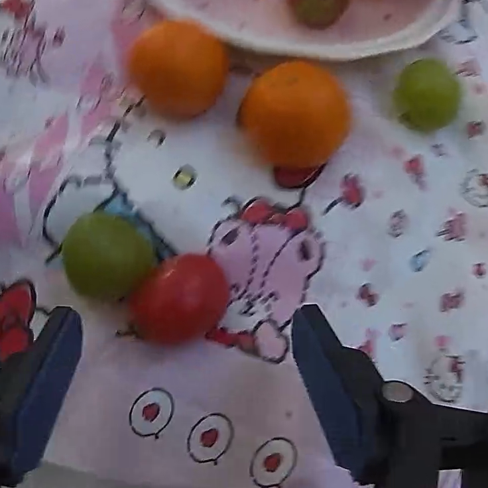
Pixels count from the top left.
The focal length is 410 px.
> To centre the green fruit near (109,257), which direction would be productive to pan, left or right?
left
> Suppose the picture is shown in a mirror. Does the green fruit near (109,257) then appear on the left?
no
